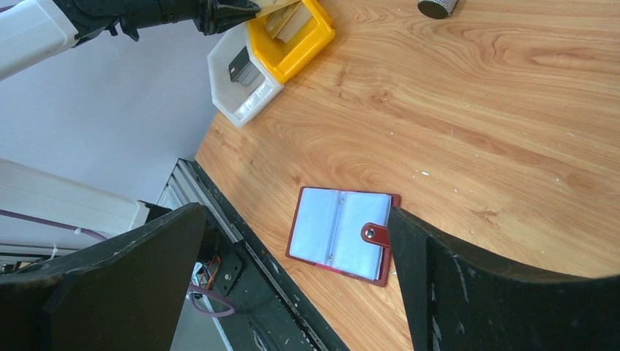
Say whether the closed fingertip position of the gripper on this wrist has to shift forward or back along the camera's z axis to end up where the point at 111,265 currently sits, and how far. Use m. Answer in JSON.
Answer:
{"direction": "back", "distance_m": 0.069}

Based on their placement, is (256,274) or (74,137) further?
(74,137)

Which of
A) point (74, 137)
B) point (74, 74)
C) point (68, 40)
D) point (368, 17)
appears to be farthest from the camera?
point (74, 137)

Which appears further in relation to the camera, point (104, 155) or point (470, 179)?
point (104, 155)

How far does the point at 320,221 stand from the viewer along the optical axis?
0.416 metres

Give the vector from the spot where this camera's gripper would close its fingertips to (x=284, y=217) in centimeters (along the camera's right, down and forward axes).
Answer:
(-2.9, 4.9, 32.8)

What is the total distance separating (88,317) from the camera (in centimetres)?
7.2

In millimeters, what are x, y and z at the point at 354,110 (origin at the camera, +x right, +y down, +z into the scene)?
(66, -88, 439)

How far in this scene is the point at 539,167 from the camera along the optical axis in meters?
0.273

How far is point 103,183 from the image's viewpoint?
2.349 ft

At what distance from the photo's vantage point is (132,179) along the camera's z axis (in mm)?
748

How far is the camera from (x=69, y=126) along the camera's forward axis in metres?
0.629

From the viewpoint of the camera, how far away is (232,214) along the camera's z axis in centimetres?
57.3

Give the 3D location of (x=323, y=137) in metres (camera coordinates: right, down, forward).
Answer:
(0.025, -0.054, 0.466)

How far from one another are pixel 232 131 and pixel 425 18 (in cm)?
41.0

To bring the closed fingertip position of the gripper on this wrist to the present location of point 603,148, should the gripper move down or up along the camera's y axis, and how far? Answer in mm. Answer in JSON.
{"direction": "up", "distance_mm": 38}

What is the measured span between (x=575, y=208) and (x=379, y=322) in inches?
8.17

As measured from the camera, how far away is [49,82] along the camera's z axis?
581mm

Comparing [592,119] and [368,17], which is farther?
[368,17]

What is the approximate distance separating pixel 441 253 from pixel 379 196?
0.925ft

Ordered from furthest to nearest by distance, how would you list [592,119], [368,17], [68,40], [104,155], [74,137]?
[104,155] > [74,137] > [368,17] > [68,40] > [592,119]

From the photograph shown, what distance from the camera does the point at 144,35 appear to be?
0.629 meters

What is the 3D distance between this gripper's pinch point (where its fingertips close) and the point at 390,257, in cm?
23.1

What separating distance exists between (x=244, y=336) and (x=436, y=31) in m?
0.491

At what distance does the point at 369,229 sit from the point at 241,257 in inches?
10.30

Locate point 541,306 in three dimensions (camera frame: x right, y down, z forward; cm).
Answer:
(3.8, 2.2, 5.1)

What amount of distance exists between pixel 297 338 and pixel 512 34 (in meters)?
0.428
